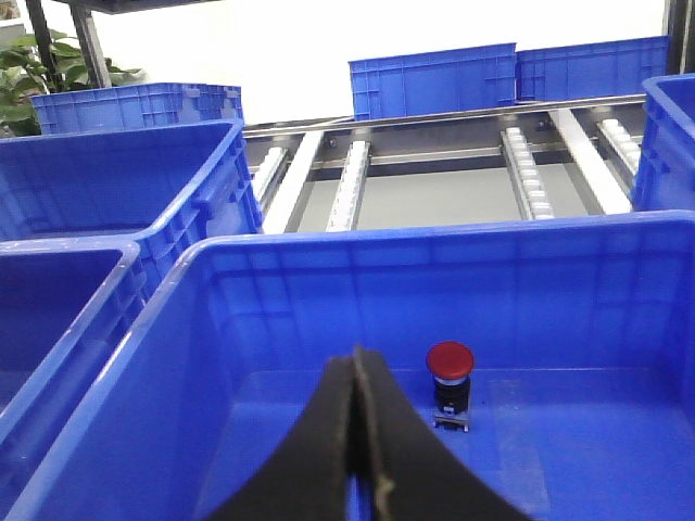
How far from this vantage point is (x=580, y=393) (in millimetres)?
481

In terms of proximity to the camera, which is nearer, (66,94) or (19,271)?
(19,271)

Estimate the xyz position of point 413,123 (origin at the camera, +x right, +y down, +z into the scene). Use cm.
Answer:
(14.0, -25.4, 108.7)

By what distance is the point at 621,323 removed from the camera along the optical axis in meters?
0.47

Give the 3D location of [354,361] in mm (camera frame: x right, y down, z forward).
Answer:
(2, 23, 108)

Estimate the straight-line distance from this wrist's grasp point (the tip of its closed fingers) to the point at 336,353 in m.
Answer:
0.42

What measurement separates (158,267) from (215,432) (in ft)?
0.54

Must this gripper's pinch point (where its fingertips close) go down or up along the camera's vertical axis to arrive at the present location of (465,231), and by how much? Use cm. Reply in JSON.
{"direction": "up", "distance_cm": 4.5}

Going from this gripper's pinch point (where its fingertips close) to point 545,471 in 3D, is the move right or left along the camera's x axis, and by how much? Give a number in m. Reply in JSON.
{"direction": "right", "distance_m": 0.156}

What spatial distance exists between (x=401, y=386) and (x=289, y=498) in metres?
0.46

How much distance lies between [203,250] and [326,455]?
1.369ft

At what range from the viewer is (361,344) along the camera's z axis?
1.694ft

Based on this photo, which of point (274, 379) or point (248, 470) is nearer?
point (248, 470)

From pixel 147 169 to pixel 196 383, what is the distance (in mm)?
467

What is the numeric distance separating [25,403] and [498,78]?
52.14 inches

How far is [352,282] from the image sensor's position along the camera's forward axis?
0.48 metres

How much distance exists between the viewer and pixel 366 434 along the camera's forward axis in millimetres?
85

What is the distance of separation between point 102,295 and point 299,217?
1.558ft

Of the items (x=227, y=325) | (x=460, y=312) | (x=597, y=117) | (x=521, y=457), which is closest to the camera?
(x=521, y=457)

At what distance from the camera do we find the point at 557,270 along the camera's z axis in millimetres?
447

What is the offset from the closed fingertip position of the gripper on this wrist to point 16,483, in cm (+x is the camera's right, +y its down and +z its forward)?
(-20.3, 11.2, 21.2)

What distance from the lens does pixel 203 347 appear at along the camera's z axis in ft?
1.55

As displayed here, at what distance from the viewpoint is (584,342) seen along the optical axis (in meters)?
0.48

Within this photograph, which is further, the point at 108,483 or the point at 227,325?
the point at 227,325

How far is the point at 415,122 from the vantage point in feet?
3.57

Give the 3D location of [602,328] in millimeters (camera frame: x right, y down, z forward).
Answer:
(227, 71, 474)

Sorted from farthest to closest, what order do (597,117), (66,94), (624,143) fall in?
(66,94) → (597,117) → (624,143)
